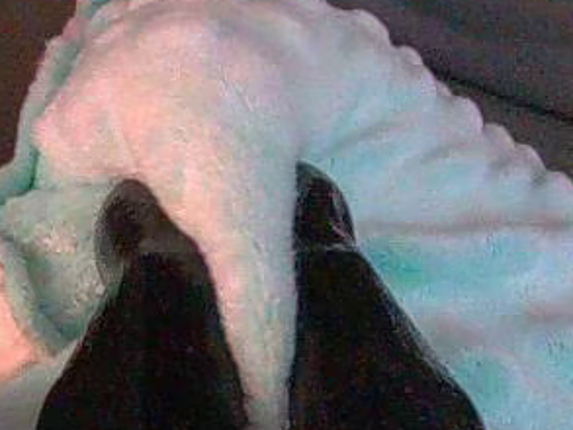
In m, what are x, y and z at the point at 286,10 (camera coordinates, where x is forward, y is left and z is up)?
(0.127, 0.000, 0.033)

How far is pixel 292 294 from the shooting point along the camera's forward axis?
74 millimetres

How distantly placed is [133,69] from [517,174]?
0.284 feet

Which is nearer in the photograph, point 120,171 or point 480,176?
point 120,171

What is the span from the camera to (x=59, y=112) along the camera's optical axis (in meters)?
0.11

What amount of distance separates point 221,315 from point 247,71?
0.04 metres

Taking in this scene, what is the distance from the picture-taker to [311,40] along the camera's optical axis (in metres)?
0.12

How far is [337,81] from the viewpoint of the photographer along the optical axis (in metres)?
0.13

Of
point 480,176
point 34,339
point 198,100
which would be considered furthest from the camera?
point 480,176

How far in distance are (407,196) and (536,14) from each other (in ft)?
0.85

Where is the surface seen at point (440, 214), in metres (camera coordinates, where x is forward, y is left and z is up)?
(0.140, -0.026, 0.000)

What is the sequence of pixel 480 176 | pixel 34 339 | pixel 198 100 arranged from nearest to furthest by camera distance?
1. pixel 198 100
2. pixel 34 339
3. pixel 480 176

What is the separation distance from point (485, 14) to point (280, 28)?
0.27m

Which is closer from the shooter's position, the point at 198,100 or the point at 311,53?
the point at 198,100

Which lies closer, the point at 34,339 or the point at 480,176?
the point at 34,339

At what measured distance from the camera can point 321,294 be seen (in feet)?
0.24

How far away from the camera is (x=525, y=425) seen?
10.5cm

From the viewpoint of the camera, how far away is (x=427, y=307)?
0.12 metres

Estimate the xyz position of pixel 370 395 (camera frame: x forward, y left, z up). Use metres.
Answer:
(0.066, -0.006, -0.014)

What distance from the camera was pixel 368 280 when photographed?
0.07 m

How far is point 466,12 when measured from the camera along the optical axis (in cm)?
36.1

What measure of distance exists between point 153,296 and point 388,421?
22mm

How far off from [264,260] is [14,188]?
6.4 centimetres
